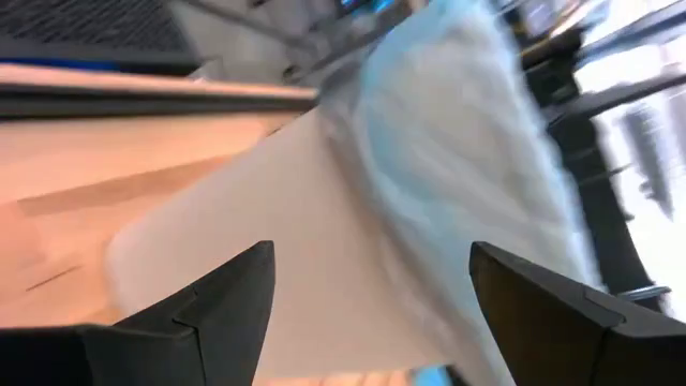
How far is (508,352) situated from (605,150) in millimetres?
2699

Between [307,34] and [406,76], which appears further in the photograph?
[307,34]

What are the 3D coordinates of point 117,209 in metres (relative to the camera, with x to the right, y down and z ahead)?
(-0.189, 0.011, 0.285)

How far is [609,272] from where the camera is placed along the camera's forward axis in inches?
90.17

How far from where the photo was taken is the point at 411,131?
163mm

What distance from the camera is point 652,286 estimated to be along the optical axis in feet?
7.49

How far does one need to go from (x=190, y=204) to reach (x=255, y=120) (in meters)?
0.31

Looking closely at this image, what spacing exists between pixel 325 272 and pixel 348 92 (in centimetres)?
9.9

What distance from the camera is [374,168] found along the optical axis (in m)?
0.17

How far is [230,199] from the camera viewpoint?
0.21 m

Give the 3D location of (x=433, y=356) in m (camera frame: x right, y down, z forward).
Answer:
(0.048, 0.088, 0.191)

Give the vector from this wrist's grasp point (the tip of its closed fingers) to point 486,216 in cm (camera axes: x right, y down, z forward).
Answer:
(5.3, -1.0, 4.6)

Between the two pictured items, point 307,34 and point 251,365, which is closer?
point 251,365

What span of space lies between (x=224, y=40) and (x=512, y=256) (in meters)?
2.25

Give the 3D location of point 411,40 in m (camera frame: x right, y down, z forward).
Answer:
(0.030, -0.072, 0.160)

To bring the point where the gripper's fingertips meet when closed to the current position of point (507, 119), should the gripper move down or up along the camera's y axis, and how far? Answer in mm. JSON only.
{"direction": "up", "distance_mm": 51}

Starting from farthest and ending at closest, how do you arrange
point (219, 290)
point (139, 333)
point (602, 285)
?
1. point (602, 285)
2. point (219, 290)
3. point (139, 333)

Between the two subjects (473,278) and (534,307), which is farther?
(473,278)

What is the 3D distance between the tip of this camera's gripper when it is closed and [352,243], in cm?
8.1

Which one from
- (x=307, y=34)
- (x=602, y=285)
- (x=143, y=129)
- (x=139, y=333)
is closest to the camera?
(x=139, y=333)

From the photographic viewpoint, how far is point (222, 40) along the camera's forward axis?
6.484 ft

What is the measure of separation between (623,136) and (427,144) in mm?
3262

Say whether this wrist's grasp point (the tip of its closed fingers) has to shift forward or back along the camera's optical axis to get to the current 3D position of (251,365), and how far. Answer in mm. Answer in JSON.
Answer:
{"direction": "back", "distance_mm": 25}

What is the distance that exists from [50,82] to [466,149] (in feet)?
1.00

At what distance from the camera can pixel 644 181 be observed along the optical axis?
8.471 feet

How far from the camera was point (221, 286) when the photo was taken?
0.07 m

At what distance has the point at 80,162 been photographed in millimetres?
272
